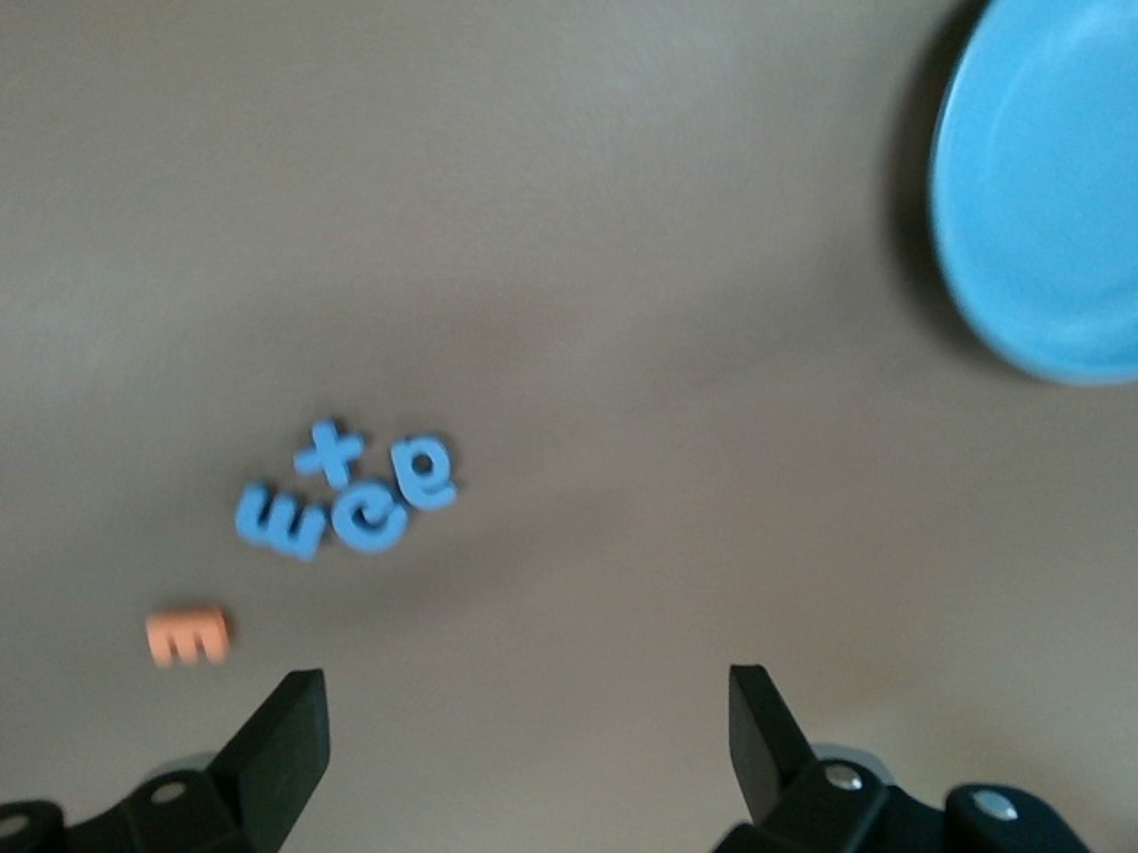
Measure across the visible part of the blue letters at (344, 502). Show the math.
True size ~ 5.6 cm
Opposite edges: (335, 423), (350, 547)
Size in pixels = sqrt((350 - 335)**2 + (547 - 423)**2) = 125 px
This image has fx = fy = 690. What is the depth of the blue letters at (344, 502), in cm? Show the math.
Distance = focal length * true size / size in pixels = 690 * 5.6 / 125 = 30.9 cm
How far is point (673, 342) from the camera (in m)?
0.307
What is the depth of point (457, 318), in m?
0.293
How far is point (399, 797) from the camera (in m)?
0.364
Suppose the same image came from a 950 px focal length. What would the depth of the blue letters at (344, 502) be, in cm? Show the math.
Distance = focal length * true size / size in pixels = 950 * 5.6 / 125 = 42.6 cm
